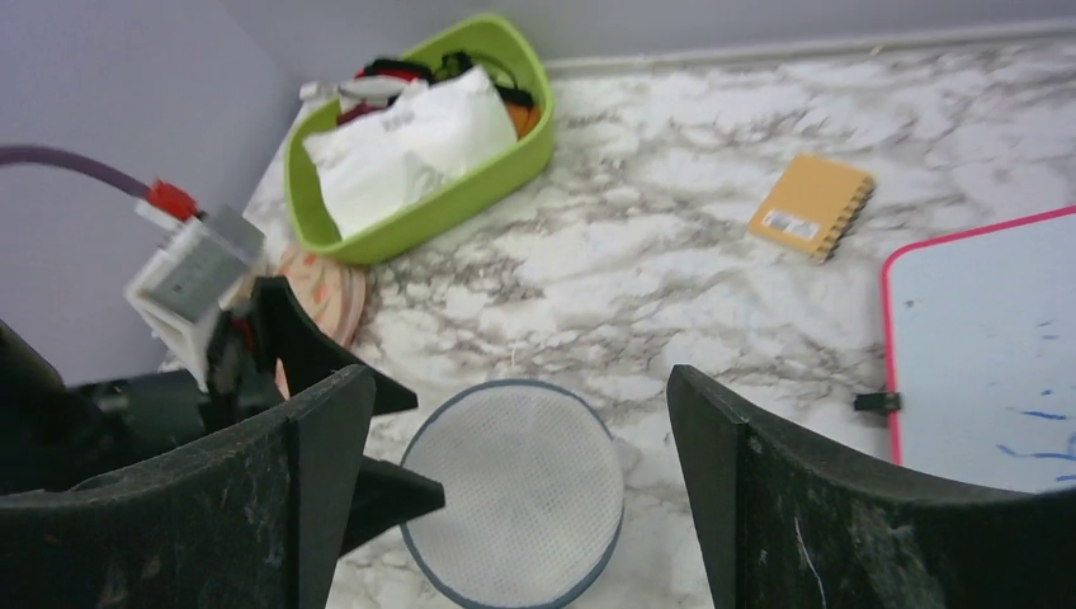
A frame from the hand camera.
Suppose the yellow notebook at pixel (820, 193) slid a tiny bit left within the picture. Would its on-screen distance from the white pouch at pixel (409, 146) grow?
no
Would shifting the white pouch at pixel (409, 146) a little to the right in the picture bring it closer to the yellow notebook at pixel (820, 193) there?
yes
